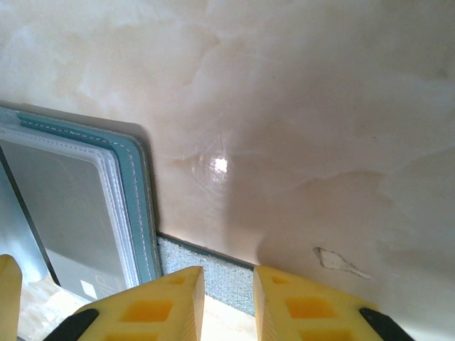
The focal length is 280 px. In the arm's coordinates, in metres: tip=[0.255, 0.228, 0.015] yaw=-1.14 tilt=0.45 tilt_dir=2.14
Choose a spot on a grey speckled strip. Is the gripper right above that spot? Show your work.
Grey speckled strip: at (214, 273)
Going straight down, the gripper lands at: (236, 266)
Gap right in the picture ≈ -0.009 m
Gap up in the picture ≈ -0.007 m
Picture right, in the arm's axes = (cos(yaw), sin(yaw)) = (cos(-1.14), sin(-1.14)) = (0.418, -0.909)
Picture up, in the arm's axes = (-sin(yaw), cos(yaw)) = (0.909, 0.418)
Move = gap right × picture right + gap up × picture up = -0.009 × (0.418, -0.909) + (-0.007) × (0.909, 0.418) = (-0.010, 0.005) m
Goal = tip + move = (0.255, 0.228) + (-0.010, 0.005) = (0.245, 0.233) m
Distance to move = √((-0.010)² + 0.005²) = 0.011 m
Lined up (within 0.02 m)? 0.011 < 0.02, so yes
